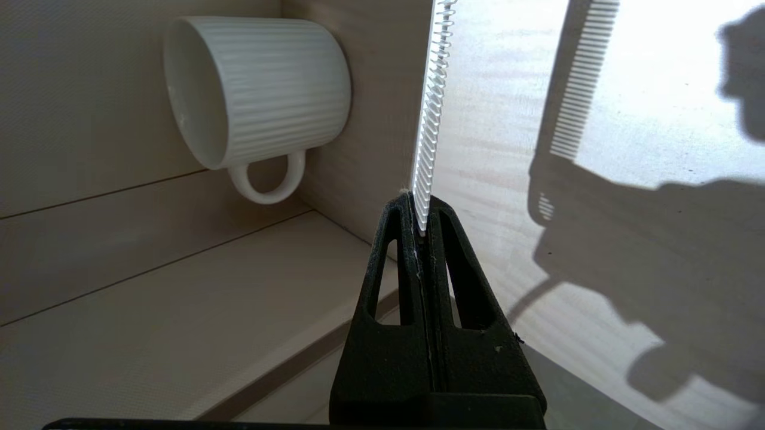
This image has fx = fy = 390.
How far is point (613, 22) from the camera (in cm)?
16.1
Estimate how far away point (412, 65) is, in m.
0.237
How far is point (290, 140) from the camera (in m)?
0.263
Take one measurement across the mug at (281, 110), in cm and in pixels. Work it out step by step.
Actual span ≈ 12.3 cm
Edges: (172, 110), (349, 110)
Apparent span = 349 − 172 = 177 px
